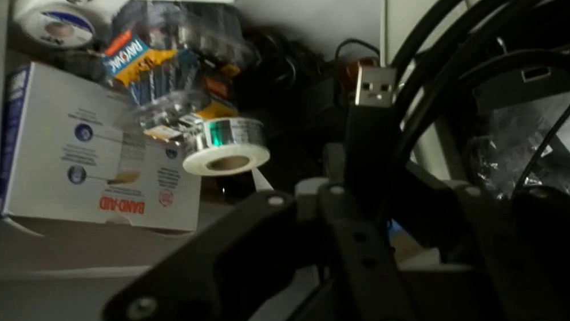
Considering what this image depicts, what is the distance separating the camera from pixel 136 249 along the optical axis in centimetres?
33.7

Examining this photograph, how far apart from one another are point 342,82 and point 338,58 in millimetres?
32

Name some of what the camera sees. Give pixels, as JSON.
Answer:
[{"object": "Band-Aid box", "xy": [98, 155]}]

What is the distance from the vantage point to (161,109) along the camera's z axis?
26.2cm

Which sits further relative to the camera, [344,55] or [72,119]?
[344,55]

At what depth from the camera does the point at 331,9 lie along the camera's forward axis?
1.051ft

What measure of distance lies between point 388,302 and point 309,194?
5.7 centimetres

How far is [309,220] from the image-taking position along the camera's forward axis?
0.118m

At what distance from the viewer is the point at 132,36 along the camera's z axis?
26.8 centimetres

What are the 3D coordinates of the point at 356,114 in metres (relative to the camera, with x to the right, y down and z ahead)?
(0.024, -0.015, 0.138)

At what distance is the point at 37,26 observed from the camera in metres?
0.276

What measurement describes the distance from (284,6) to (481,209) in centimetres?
24.6

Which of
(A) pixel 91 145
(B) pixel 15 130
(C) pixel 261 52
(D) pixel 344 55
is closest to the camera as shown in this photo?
(B) pixel 15 130

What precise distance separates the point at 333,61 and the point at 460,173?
0.525 feet

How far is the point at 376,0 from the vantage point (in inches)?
12.21

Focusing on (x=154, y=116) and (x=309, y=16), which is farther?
(x=309, y=16)

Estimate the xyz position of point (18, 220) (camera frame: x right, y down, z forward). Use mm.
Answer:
(-171, 39, 272)

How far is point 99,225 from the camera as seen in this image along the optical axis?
1.007ft
